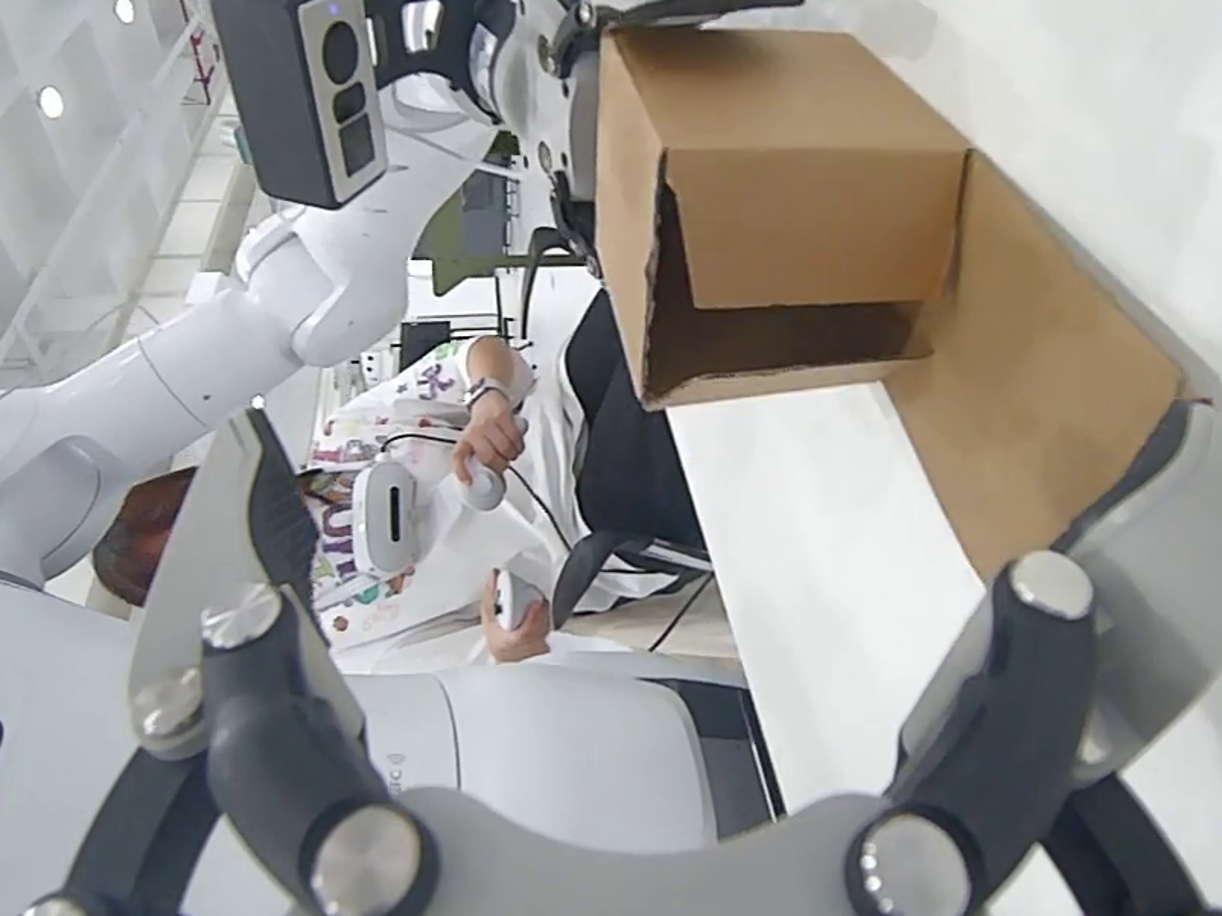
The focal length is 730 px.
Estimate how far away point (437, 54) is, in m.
0.285
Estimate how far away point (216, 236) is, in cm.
586.5
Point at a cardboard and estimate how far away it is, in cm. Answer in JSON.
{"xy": [792, 215], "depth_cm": 16.9}
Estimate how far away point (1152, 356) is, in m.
0.125
